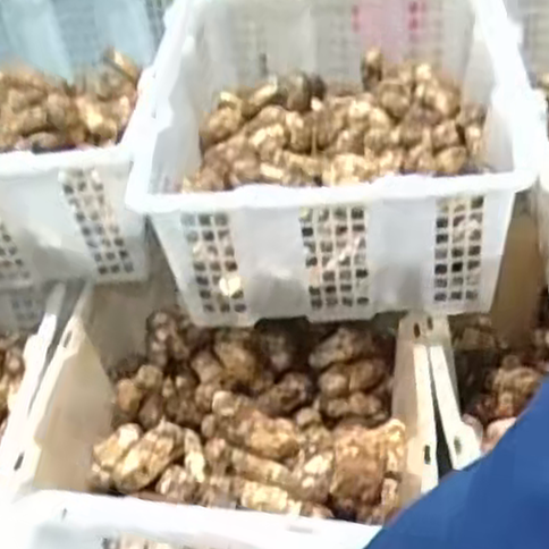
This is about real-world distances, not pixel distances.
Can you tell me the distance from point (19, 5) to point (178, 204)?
0.561 metres

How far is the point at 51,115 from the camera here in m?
0.988

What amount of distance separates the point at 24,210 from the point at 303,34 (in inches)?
18.01

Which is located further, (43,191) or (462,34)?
(462,34)

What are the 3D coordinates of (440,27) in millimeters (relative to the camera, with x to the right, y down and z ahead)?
(208, -307, 1135)

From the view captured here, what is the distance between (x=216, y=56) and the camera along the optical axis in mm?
1142

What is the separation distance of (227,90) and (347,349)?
40.2cm

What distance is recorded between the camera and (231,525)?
0.460 metres

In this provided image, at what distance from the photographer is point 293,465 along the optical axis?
31.92 inches

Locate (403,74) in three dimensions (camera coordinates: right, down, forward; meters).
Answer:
(0.161, -0.248, 1.127)

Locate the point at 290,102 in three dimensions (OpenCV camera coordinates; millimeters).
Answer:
(21, -209, 1117)

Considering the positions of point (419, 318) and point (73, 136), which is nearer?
point (419, 318)

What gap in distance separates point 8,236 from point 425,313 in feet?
1.354

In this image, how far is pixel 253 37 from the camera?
1.149 meters

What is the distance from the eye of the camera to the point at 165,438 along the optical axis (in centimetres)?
84.9

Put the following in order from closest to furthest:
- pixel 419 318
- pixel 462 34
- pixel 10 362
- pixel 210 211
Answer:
pixel 210 211 → pixel 419 318 → pixel 10 362 → pixel 462 34

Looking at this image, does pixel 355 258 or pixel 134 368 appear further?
pixel 134 368

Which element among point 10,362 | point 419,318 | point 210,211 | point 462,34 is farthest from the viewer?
point 462,34

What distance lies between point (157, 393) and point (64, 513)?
1.486 ft

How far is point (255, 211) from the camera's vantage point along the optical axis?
77.4 centimetres

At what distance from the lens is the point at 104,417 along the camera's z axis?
0.910 metres

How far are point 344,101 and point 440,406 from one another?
46.5 cm

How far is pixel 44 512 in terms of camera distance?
473 millimetres
